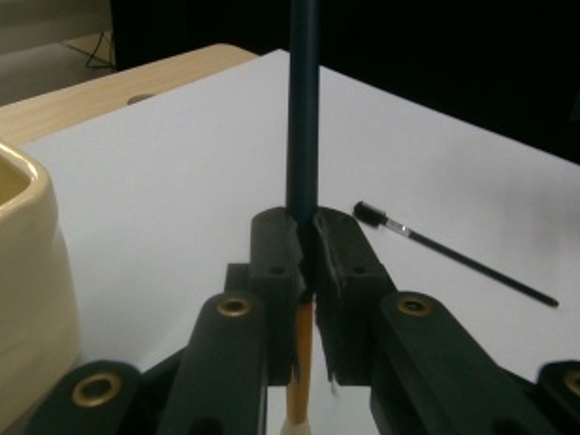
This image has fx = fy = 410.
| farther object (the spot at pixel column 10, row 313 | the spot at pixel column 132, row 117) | spot at pixel column 132, row 117 |
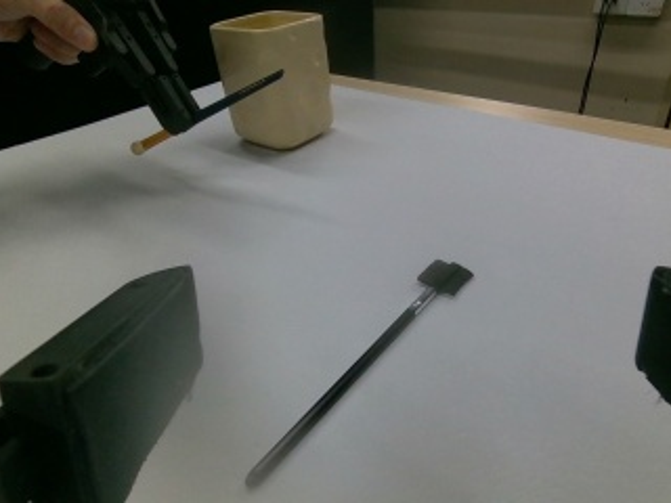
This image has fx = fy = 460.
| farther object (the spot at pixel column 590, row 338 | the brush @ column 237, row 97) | brush @ column 237, row 97 |
